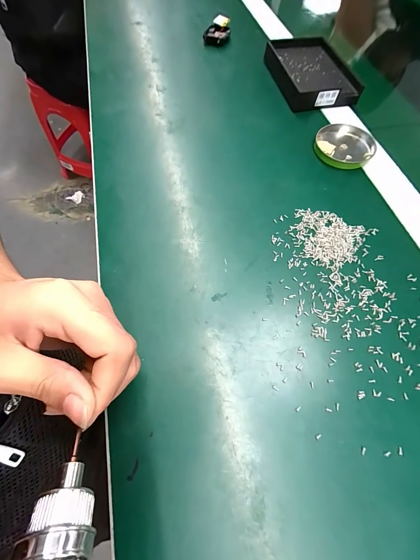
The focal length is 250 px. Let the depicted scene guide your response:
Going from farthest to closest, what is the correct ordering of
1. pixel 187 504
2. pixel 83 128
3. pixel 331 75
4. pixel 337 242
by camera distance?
pixel 83 128 > pixel 331 75 > pixel 337 242 > pixel 187 504

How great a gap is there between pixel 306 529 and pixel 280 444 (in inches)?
1.76

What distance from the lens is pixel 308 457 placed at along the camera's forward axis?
0.174 metres

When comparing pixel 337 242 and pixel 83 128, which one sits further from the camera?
pixel 83 128

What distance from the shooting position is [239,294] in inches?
8.82

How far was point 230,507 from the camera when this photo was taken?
0.164 meters

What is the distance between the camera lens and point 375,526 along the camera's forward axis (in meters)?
0.163

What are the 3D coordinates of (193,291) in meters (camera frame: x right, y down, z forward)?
(-0.014, 0.010, 0.224)

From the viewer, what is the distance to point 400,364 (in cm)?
20.1

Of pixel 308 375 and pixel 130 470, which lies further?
pixel 308 375

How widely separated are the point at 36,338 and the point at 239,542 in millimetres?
168

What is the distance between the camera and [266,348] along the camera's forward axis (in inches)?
8.03

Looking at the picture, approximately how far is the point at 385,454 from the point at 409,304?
117mm

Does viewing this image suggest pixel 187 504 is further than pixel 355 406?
No

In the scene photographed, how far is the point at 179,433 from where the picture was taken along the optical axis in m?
0.181

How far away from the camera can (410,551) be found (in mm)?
159

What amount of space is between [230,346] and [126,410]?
0.290ft

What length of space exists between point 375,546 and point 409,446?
62mm

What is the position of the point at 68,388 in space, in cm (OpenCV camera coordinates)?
(-6.7, 5.1, 11.9)

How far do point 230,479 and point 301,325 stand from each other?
0.119 meters

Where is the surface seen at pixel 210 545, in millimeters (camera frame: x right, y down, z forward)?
(0, 157, 155)

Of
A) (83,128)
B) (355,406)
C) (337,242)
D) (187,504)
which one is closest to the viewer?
(187,504)

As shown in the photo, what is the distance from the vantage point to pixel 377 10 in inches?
49.00
